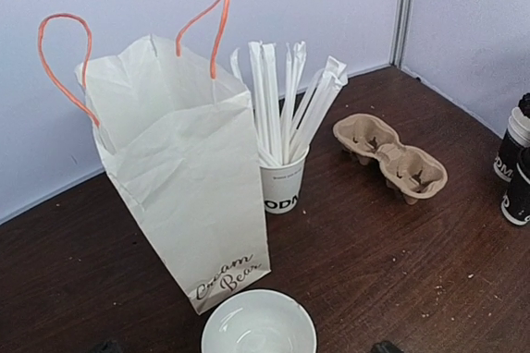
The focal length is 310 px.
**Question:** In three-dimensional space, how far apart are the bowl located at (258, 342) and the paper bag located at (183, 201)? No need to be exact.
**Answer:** 198 millimeters

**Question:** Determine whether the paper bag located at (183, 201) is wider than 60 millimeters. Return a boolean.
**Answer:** True

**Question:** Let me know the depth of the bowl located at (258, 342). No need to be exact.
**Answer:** 335 millimeters

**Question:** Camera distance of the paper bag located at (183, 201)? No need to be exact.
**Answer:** 244 millimeters

